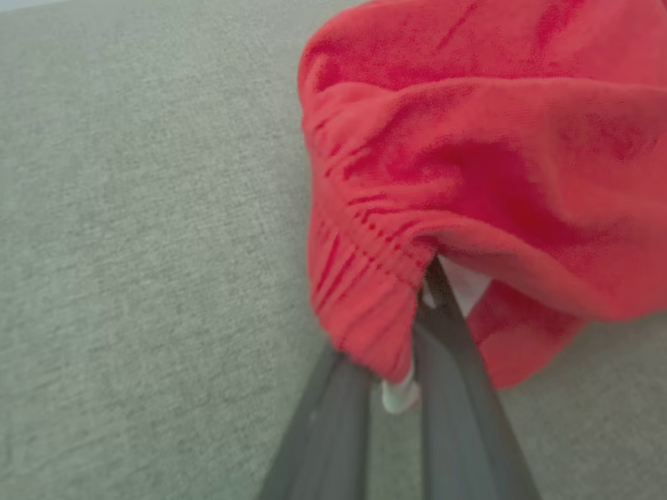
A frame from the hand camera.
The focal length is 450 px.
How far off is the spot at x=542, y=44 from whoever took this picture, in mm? 133 millimetres.
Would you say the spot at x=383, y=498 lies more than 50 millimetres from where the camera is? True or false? True.
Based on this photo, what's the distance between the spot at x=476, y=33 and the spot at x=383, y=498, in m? 0.132 metres.
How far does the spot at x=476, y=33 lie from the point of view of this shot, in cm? 12.8 centimetres.
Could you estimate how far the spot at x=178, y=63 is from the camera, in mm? 227 millimetres.
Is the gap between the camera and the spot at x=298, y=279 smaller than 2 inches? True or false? False.
